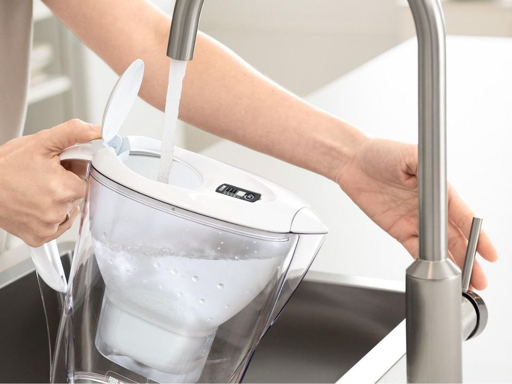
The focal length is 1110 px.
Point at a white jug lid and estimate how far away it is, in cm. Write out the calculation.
Location: (121, 100)
Edge pixels: (104, 144), (140, 58)
Size in the image = sqrt((140 - 104)**2 + (144 - 58)**2) = 93 px
True size ~ 7.8 cm
Depth = focal length * true size / size in the image = 1110 * 7.8 / 93 = 93.1 cm
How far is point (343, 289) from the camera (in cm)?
122.4
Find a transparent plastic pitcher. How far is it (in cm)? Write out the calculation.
Location: (173, 264)
Edge pixels: (69, 381), (252, 174)
Size in the image = sqrt((252 - 69)**2 + (381 - 174)**2) = 276 px
True size ~ 23.4 cm
Depth = focal length * true size / size in the image = 1110 * 23.4 / 276 = 94.1 cm
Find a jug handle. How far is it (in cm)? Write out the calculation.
Location: (50, 249)
Edge pixels: (46, 282), (80, 144)
Size in the image = sqrt((80 - 46)**2 + (282 - 144)**2) = 142 px
True size ~ 13.5 cm
Depth = focal length * true size / size in the image = 1110 * 13.5 / 142 = 105.5 cm
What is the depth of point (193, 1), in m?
0.817
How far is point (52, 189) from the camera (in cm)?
98.6
